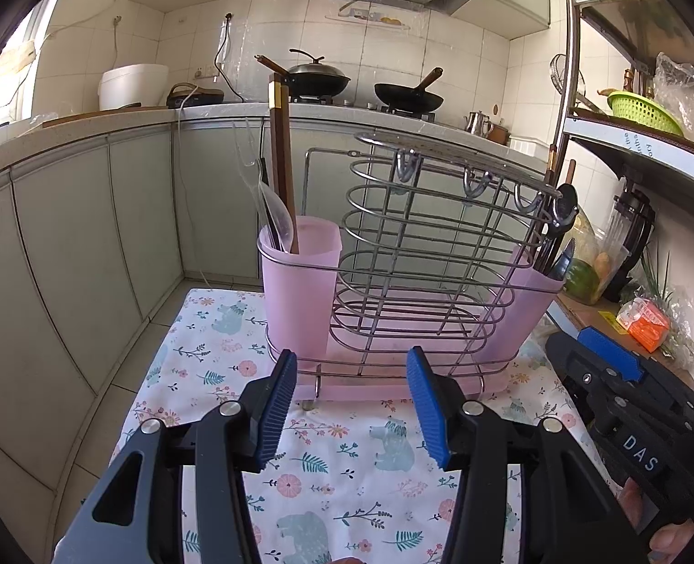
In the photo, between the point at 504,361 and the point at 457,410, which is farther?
the point at 504,361

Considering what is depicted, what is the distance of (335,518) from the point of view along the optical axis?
166 mm

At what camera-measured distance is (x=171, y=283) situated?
1.066 meters

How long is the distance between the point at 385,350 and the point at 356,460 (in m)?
0.117

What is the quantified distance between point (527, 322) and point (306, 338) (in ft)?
0.683

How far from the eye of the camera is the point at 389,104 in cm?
104.5

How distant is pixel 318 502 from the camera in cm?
17.7

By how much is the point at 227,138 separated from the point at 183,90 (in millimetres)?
432

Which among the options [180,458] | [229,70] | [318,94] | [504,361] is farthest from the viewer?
[229,70]

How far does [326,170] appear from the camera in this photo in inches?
37.34

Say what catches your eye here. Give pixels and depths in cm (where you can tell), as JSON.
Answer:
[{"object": "floral cloth", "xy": [351, 475], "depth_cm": 20.3}, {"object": "wire rack", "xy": [424, 265]}]

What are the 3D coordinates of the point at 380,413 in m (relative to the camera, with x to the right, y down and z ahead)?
(0.034, 0.134, 0.265)

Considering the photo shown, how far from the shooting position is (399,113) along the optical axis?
1083 mm

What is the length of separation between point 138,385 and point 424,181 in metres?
1.223

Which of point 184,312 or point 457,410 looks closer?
point 457,410

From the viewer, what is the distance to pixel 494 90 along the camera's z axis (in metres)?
1.184

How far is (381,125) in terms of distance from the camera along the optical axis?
0.856 meters

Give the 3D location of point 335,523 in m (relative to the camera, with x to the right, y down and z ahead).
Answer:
(-0.010, 0.191, 0.161)
